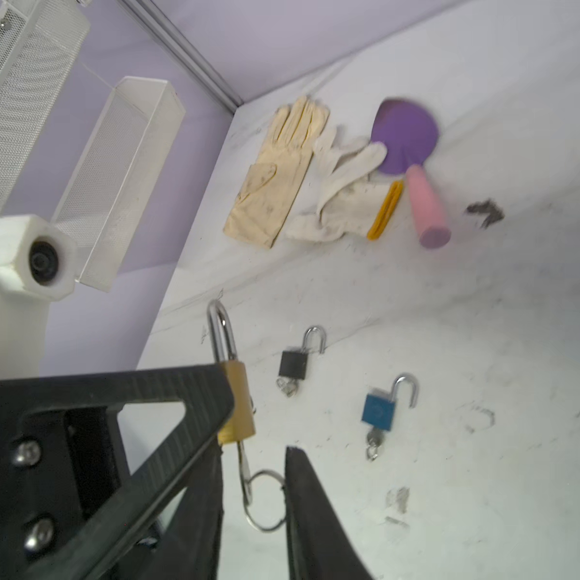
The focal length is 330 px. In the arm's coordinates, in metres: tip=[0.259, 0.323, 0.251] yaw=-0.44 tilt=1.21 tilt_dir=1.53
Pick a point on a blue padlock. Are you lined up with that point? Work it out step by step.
Blue padlock: at (379, 407)
Where the gripper would land if lowered vertically: (478, 486)
Gap right in the image ≈ -0.056 m
Gap up in the image ≈ 0.059 m
Image right, in the arm's axes = (cos(yaw), sin(yaw)) = (cos(-0.44), sin(-0.44)) = (0.905, -0.426)
Image up, in the arm's axes = (-sin(yaw), cos(yaw)) = (0.426, 0.905)
Move = gap right * image right + gap up * image up = -0.056 * (0.905, -0.426) + 0.059 * (0.426, 0.905) = (-0.026, 0.077) m
Goal = tip + move = (0.259, 0.323) + (-0.026, 0.077) = (0.233, 0.400) m
Distance to move = sqrt((-0.026)^2 + 0.077^2) = 0.081 m
Lined up (within 0.02 m)? 0.081 >= 0.02, so no
